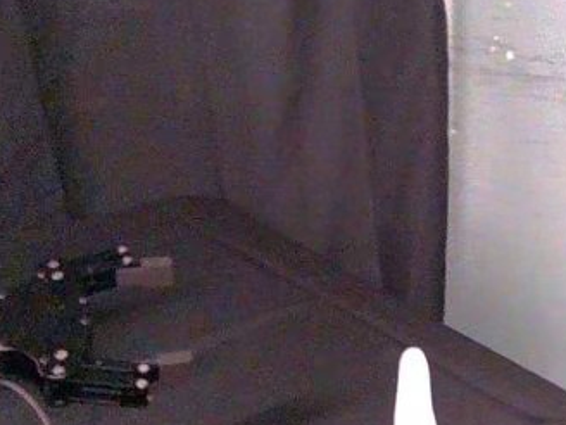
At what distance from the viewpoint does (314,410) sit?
494mm

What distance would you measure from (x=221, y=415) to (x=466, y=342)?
203 millimetres

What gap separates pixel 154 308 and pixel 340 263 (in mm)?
362

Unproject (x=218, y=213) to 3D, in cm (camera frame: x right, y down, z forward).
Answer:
(-7.1, 0.1, 78.7)

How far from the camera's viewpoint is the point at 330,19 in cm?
80.0

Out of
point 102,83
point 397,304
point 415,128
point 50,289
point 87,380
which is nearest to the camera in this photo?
point 87,380

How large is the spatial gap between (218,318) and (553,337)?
0.472 metres

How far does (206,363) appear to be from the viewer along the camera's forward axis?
550mm

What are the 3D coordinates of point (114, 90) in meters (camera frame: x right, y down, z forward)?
(-0.182, -0.134, 0.774)

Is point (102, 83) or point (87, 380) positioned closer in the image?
point (87, 380)

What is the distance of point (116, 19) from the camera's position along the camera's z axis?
74.7 centimetres

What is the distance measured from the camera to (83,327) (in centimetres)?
38.8

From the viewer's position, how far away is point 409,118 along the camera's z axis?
849 mm

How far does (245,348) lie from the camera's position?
0.564 meters

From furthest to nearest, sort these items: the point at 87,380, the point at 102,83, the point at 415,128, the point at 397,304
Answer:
the point at 415,128
the point at 102,83
the point at 397,304
the point at 87,380

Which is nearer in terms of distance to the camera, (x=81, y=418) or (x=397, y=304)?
(x=81, y=418)

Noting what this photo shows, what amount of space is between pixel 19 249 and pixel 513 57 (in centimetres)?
58.6

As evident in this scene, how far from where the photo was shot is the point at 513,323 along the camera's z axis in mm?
892

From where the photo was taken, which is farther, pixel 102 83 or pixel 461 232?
pixel 461 232

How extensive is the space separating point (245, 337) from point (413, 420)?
44.6 centimetres

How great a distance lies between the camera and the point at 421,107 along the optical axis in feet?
2.753

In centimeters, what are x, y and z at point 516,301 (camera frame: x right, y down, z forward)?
(31.1, 11.9, 87.4)

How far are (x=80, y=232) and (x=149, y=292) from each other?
16.4 cm
